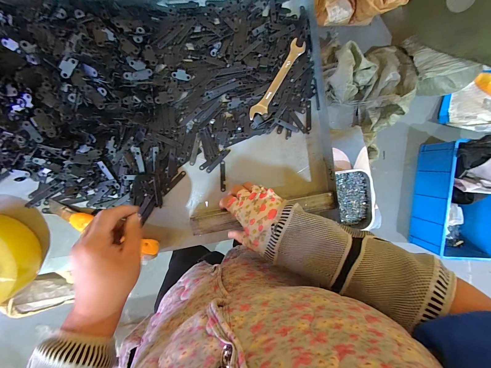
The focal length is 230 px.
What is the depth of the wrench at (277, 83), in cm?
37.1
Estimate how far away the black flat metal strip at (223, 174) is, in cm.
38.8
